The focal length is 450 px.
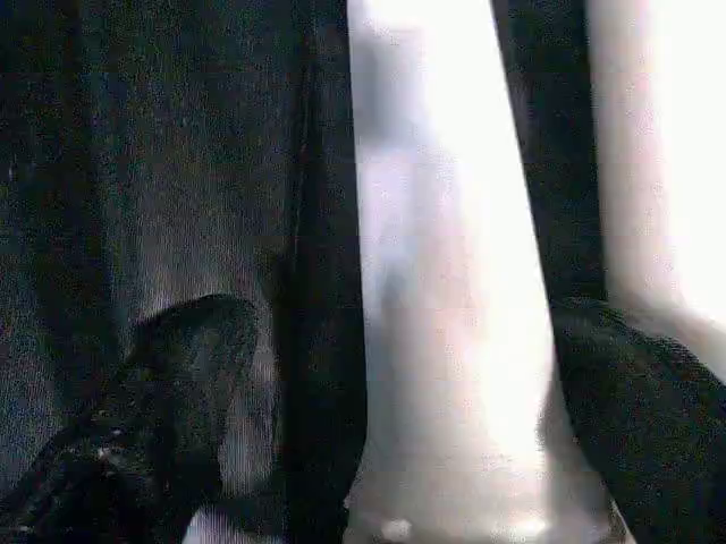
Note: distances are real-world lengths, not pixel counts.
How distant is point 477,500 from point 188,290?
8.5 centimetres

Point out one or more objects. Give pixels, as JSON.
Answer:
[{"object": "loose leg", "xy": [442, 261]}]

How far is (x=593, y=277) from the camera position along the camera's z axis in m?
0.110

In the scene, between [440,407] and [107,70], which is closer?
[440,407]

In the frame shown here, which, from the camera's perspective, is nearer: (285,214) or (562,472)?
(562,472)

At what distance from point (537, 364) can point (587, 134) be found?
70mm

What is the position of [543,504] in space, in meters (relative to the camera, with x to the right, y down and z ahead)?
(0.032, 0.041, 0.078)

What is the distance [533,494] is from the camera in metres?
0.078

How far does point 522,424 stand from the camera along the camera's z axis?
0.081 metres

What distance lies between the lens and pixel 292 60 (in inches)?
4.83

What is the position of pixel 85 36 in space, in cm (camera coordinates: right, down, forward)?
(-7.6, -6.6, 12.4)

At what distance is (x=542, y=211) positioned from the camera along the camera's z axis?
0.114 meters

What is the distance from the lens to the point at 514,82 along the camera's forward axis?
0.119 meters

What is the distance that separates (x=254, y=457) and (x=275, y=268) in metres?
0.048

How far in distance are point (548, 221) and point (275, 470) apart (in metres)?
0.093

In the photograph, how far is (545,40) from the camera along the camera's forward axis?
12.2 cm

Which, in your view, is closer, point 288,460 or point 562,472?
point 562,472

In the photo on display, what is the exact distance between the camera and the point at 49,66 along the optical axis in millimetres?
123
